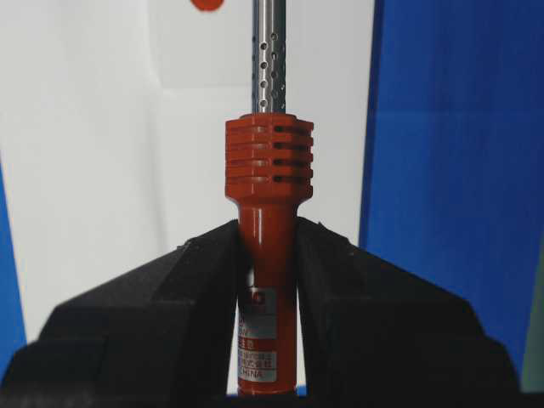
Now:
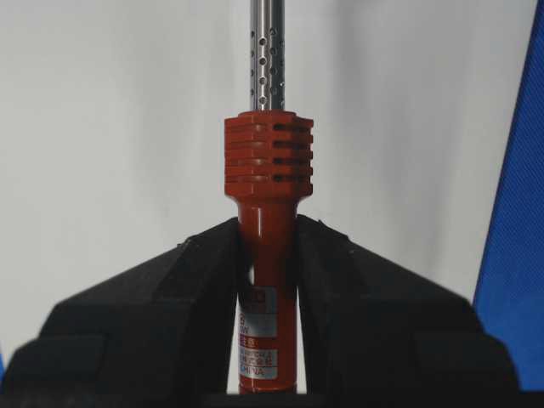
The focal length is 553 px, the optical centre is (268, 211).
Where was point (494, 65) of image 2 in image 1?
[355, 132]
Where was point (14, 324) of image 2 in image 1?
[38, 310]
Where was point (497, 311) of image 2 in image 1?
hidden
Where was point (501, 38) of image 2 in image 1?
[358, 116]
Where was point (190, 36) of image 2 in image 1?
[164, 115]
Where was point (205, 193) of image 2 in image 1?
[173, 215]
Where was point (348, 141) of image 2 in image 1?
hidden
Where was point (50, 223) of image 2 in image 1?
[69, 236]
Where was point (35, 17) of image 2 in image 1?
[69, 104]
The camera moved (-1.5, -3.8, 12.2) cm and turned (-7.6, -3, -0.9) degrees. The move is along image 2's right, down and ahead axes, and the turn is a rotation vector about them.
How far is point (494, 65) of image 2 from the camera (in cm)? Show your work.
Match in image 1: (355, 132)
Lens distortion: small
Corrected for the turn = (355, 132) rotated by (7.6, 3, 0.9) degrees = (390, 56)
Shift in x = 390 - 494 = -104 px
Pixels from centre = 390 - 268 = 122 px
Depth = (focal length * move right - pixels from centre * move ahead) / shift = (553 * (-1.5) - 122 * 12.2) / (-104) = (-829.5 - 1488.4) / (-104) = -2317.9 / (-104) = 22.3 cm
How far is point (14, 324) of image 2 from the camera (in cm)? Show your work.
Match in image 1: (38, 310)
Lens distortion: small
Corrected for the turn = (38, 310) rotated by (7.6, 3, 0.9) degrees = (73, 231)
Shift in y = 231 - 324 = -93 px
Pixels from centre = 231 - 211 = 20 px
Depth = (focal length * move down - pixels from centre * move ahead) / shift = (553 * (-3.8) - 20 * 12.2) / (-93) = (-2101.4 - 244) / (-93) = -2345.4 / (-93) = 25.2 cm
